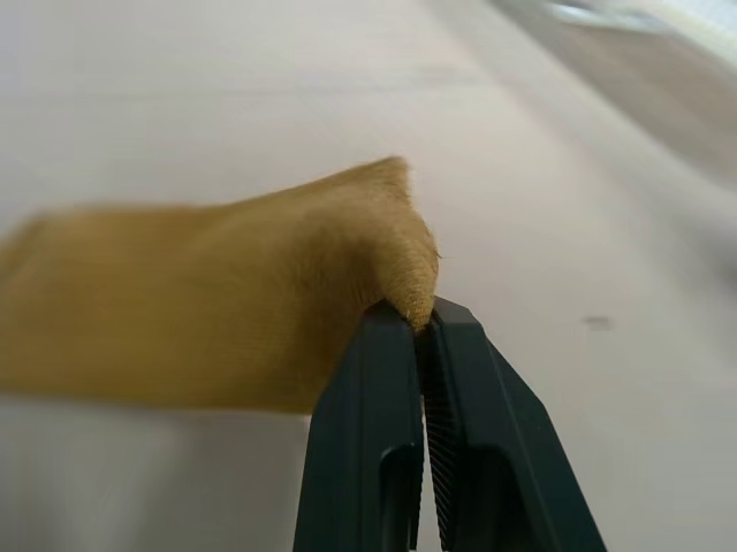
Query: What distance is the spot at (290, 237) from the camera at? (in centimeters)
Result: Roughly 11.1 cm.
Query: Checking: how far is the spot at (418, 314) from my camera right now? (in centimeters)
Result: Roughly 8.0 cm.
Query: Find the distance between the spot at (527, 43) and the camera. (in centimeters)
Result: Roughly 43.8 cm.
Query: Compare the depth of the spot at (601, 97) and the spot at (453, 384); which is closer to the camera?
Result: The spot at (453, 384).
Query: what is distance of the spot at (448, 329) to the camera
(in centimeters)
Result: Roughly 7.5 cm.
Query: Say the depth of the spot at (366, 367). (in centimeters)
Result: Roughly 6.8 cm.
